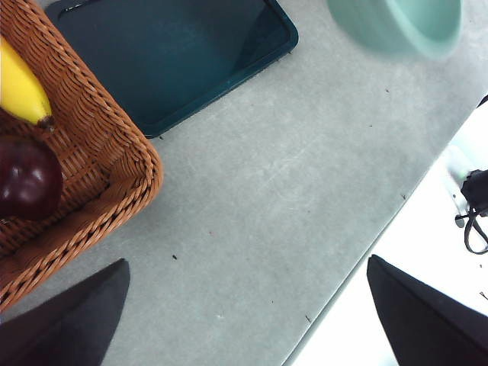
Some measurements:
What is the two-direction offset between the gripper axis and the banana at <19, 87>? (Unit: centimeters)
It's 18.2 cm to the left and 4.6 cm up.
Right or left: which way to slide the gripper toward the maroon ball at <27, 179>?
The answer is left.
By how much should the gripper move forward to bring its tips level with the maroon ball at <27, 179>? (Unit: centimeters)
The maroon ball at <27, 179>: 12.4 cm.
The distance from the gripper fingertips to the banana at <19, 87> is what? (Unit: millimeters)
258 mm, roughly.
